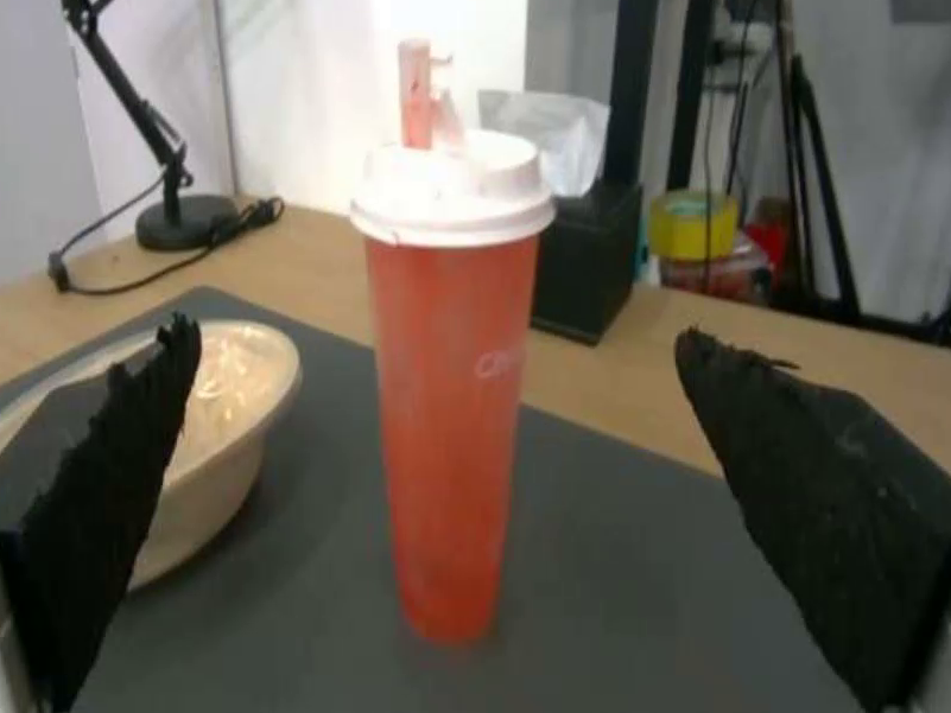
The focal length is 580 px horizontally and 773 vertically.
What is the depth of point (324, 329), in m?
0.596
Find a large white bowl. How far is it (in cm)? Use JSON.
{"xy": [246, 386], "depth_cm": 41.7}
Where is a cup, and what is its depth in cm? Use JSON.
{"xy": [451, 222], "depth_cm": 21.6}
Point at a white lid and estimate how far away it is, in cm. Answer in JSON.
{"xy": [475, 196], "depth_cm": 22.4}
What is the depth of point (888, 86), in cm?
204.1
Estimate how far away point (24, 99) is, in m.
1.063
